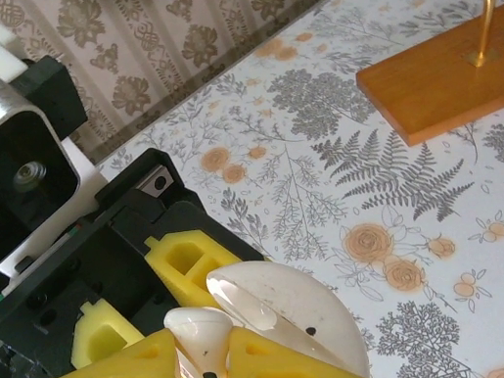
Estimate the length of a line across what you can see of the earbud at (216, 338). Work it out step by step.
Actual size ≈ 1.3 cm
Edge pixels: (189, 358), (232, 327)
Apparent size = √((232 - 189)² + (358 - 327)²) = 53 px
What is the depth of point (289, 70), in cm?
53.2
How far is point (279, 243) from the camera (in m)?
0.385
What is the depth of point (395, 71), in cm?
42.7
